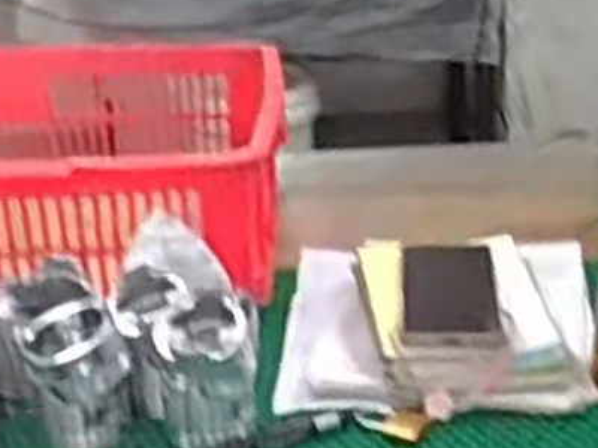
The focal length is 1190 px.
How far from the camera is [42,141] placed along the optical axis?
4.508 feet

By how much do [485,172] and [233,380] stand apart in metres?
0.552

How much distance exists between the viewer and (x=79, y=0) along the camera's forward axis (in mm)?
2581

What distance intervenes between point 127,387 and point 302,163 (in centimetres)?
57.5

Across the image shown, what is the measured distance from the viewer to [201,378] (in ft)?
2.688

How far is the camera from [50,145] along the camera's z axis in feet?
4.502

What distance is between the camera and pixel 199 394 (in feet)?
2.686

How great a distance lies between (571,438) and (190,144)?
707 mm

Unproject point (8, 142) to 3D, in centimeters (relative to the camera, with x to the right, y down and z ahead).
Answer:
(-33.0, -9.2, 137.9)

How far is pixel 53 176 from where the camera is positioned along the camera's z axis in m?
0.960

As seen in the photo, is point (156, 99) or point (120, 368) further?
point (156, 99)

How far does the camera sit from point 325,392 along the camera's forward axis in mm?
869

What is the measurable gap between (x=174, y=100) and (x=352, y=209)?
0.808 feet

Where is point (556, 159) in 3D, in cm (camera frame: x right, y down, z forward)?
(27.0, -6.8, 122.9)

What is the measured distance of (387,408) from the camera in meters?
0.849

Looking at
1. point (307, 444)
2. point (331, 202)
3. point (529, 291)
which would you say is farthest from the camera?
point (331, 202)

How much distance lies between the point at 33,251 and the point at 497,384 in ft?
1.271

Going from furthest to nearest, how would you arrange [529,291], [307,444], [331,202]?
[331,202] > [529,291] > [307,444]

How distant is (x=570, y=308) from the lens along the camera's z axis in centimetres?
100.3

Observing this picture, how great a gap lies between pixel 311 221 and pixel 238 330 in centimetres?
50.2

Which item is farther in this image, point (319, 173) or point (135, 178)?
point (319, 173)

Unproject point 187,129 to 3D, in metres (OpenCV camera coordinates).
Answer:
(-0.129, -0.110, 1.392)

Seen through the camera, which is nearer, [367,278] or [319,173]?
[367,278]
